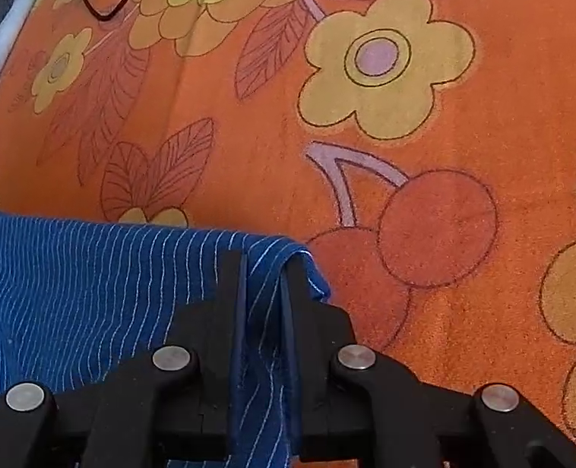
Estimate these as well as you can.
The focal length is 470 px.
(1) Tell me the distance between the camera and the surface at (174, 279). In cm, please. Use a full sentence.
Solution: Looking through the camera, the surface at (174, 279) is about 14.7 centimeters away.
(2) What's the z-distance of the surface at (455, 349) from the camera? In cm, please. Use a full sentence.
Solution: Judging by eye, the surface at (455, 349) is 12.4 centimeters from the camera.
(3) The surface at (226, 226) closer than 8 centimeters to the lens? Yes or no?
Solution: No.
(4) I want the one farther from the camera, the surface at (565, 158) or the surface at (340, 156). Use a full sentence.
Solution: Measured from the camera, the farther of the surface at (565, 158) and the surface at (340, 156) is the surface at (340, 156).
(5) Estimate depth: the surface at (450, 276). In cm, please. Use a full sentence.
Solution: The camera depth at the surface at (450, 276) is 13.1 centimeters.
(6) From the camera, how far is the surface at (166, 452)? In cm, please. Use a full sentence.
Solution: The surface at (166, 452) sits 7.0 centimeters from the camera.
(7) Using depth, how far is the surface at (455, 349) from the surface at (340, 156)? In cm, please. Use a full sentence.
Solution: The distance of the surface at (455, 349) from the surface at (340, 156) is about 7.7 centimeters.
